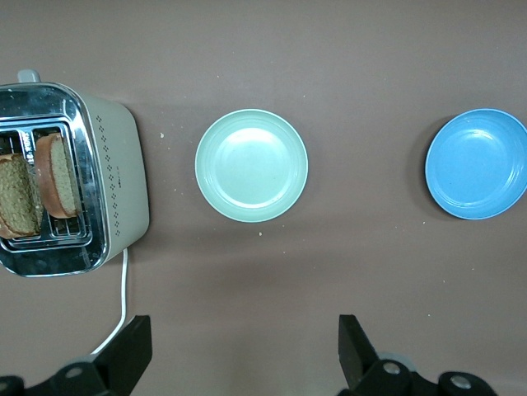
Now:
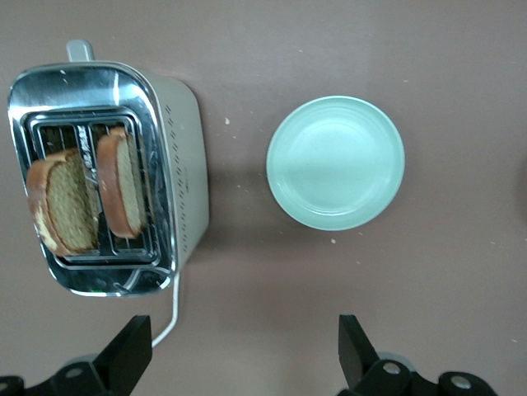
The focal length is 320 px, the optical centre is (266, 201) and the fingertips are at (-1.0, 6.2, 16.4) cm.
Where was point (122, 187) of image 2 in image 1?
[56, 175]
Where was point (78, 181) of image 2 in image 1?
[23, 177]
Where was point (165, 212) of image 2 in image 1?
[95, 199]
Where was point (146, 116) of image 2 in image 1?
[78, 122]
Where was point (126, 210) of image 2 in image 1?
[59, 193]
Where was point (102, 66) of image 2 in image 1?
[42, 85]
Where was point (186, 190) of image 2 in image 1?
[118, 185]
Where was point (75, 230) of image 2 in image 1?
[18, 216]
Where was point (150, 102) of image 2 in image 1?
[81, 112]
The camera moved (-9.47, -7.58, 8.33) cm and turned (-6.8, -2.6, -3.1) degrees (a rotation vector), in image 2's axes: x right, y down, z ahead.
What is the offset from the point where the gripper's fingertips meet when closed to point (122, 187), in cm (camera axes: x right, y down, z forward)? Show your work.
Same point in image 1: (56, 175)
Lens distortion: small
With the camera's turn undone = (56, 175) rotated by (6.8, 2.6, 3.1) degrees = (75, 127)
Disparity in y = 127 − 187 = -60 px
Pixels from centre = 127 − 201 = -74 px
Depth = (focal length × move down − pixels from centre × move ahead) / disparity = (320 × (-7.58) − (-74) × 8.33) / (-60) = (-2425.6 − (-616.42)) / (-60) = -1809.18 / (-60) = 30.2 cm
Right of the camera = (x − centre x) × depth / focal length = (122 − 266) × 30.2 / 320 = -13.6 cm
Down from the camera = (y − centre y) × depth / focal length = (187 − 201) × 30.2 / 320 = -1.3 cm
Offset = (right, down, depth) − fingertips = (-13.6, -1.3, 30.2) − (-1.0, 6.2, 16.4) = (-12.6, -7.5, 13.8) cm
Would closing now pinch that exact spot? no
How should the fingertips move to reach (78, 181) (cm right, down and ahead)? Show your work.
Same point in image 1: (23, 177)
Lens distortion: small
With the camera's turn undone = (23, 177) rotated by (6.8, 2.6, 3.1) degrees = (44, 127)
Disparity in y = 127 − 181 = -54 px
Pixels from centre = 127 − 201 = -74 px
Depth = (focal length × move down − pixels from centre × move ahead) / disparity = (320 × (-7.58) − (-74) × 8.33) / (-54) = (-2425.6 − (-616.42)) / (-54) = -1809.18 / (-54) = 33.5 cm
Right of the camera ≈ -19.8 cm
Down from the camera ≈ -2.2 cm
Offset = (right, down, depth) − fingertips = (-19.8, -2.2, 33.5) − (-1.0, 6.2, 16.4) = (-18.8, -8.4, 17.1) cm
Would closing now pinch that exact spot? no
